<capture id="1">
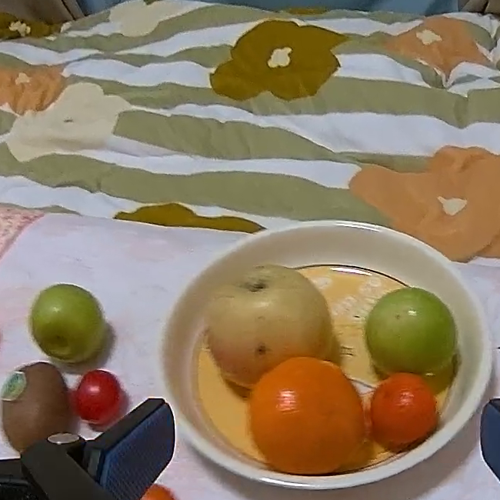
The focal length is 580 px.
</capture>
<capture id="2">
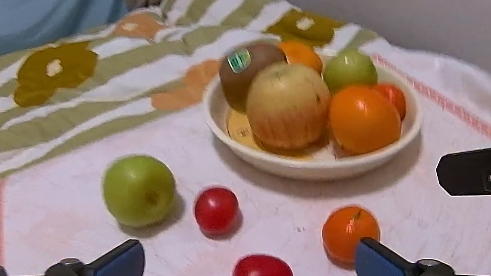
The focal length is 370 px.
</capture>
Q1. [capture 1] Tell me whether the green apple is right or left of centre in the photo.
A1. Right

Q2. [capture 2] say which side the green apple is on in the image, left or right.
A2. Left

